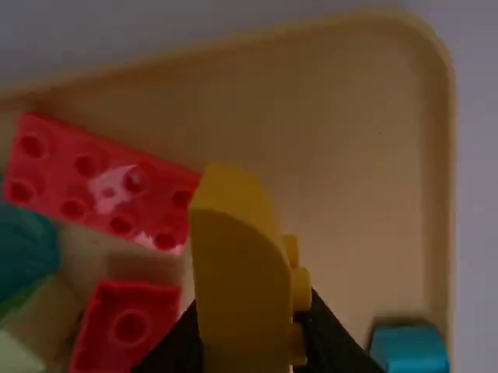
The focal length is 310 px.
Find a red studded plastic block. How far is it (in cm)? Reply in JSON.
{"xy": [68, 174], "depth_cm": 10.1}
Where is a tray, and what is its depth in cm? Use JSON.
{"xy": [332, 108], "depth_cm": 11.8}
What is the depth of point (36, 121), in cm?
9.6
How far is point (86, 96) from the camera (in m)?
0.106
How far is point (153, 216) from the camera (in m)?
0.110
